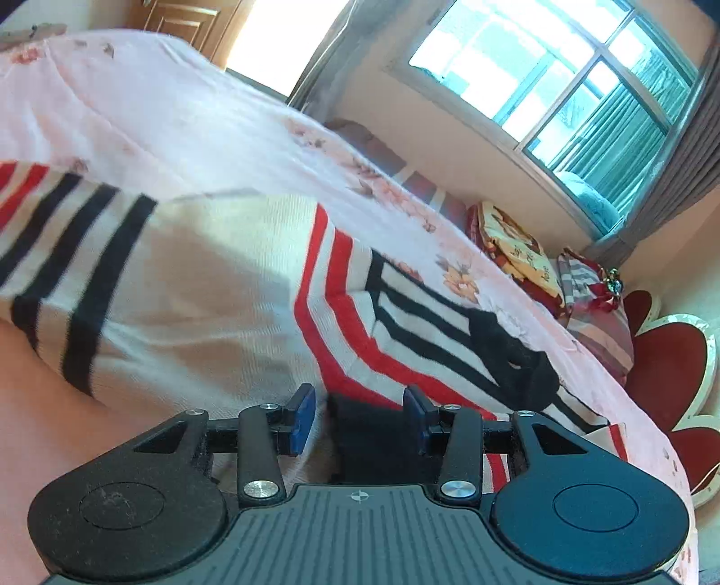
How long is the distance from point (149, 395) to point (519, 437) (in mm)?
125

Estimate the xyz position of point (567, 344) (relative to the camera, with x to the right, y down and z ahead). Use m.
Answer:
(0.297, 0.048, 0.416)

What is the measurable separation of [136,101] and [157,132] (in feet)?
0.249

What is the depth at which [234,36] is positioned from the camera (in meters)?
1.648

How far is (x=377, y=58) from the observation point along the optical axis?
1.459m

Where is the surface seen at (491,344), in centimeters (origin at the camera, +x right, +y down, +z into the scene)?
(12.0, 3.0, 29.2)

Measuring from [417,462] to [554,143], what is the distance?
3151 mm

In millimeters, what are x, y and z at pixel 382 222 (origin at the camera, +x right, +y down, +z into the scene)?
(22, -90, 328)

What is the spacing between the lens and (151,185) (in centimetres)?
18.6

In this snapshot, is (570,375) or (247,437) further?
(570,375)

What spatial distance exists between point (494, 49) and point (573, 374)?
1940 millimetres

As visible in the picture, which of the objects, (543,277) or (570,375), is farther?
(543,277)

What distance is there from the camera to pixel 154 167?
0.646ft

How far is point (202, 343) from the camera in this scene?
0.126 metres

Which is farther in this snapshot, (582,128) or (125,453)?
(582,128)

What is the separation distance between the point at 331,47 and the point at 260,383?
1869 millimetres

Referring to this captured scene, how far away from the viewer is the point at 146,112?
232mm

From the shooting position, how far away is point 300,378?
142 mm

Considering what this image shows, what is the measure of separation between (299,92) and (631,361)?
213.3 centimetres

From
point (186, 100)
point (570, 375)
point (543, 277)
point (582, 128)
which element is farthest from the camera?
point (582, 128)

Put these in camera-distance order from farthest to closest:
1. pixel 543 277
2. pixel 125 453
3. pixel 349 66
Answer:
pixel 349 66, pixel 543 277, pixel 125 453

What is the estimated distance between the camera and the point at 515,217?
1.703 metres

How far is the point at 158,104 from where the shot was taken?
249 millimetres
